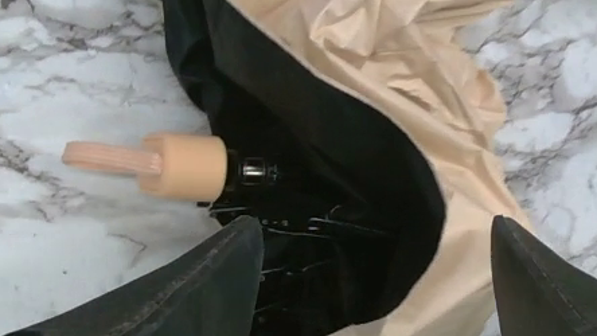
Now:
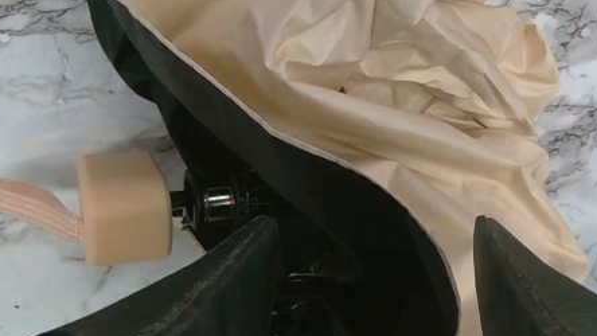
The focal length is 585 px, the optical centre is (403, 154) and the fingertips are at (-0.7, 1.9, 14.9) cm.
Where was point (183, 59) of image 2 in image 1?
[258, 28]
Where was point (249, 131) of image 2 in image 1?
[297, 80]
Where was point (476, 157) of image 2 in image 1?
[449, 139]
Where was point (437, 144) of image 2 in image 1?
[422, 121]
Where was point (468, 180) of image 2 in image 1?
[443, 165]
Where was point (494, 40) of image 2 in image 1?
[456, 72]
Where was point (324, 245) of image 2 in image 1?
[334, 200]
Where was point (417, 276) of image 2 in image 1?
[418, 212]
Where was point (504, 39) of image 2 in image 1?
[463, 74]
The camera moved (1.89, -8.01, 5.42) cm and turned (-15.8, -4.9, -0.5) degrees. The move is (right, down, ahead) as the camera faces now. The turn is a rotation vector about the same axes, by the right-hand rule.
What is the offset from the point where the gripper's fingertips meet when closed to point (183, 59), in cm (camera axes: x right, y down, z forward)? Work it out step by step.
Match in image 1: (258, 28)
Lens distortion: small
With the camera's turn undone = (258, 28) rotated by (15.8, 4.9, 0.5) degrees = (300, -153)
Disparity in y = -153 - 59 = -212 px
Pixels from centre = -153 - 154 = -307 px
Depth = (focal length * move down - pixels from centre * move ahead) / disparity = (585 * (-8.01) - (-307) * 5.42) / (-212) = (-4685.85 - (-1663.94)) / (-212) = -3021.91 / (-212) = 14.3 cm
Right of the camera = (x - centre x) * depth / focal length = (183 - 403) * 14.3 / 585 = -5.4 cm
Down from the camera = (y - centre y) * depth / focal length = (59 - 154) * 14.3 / 585 = -2.3 cm
Offset = (right, down, depth) - fingertips = (-5.4, -2.3, 14.3) - (-0.7, 1.9, 14.9) = (-4.7, -4.2, -0.6) cm
Between the fingers? no
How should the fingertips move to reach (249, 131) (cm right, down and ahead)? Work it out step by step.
Match in image 1: (297, 80)
Lens distortion: small
With the camera's turn undone = (297, 80) rotated by (15.8, 4.9, 0.5) degrees = (344, -93)
Disparity in y = -93 - 131 = -224 px
Pixels from centre = -93 - 154 = -247 px
Depth = (focal length * move down - pixels from centre * move ahead) / disparity = (585 * (-8.01) - (-247) * 5.42) / (-224) = (-4685.85 - (-1338.74)) / (-224) = -3347.11 / (-224) = 14.9 cm
Right of the camera = (x - centre x) * depth / focal length = (249 - 403) * 14.9 / 585 = -3.9 cm
Down from the camera = (y - centre y) * depth / focal length = (131 - 154) * 14.9 / 585 = -0.6 cm
Offset = (right, down, depth) - fingertips = (-3.9, -0.6, 14.9) - (-0.7, 1.9, 14.9) = (-3.2, -2.5, 0.0) cm
Between the fingers? no
